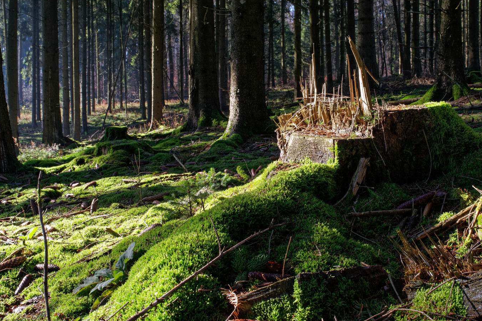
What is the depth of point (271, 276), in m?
1.986
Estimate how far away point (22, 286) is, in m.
2.588
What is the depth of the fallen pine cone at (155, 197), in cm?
404.3
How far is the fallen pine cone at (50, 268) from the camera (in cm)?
274.6
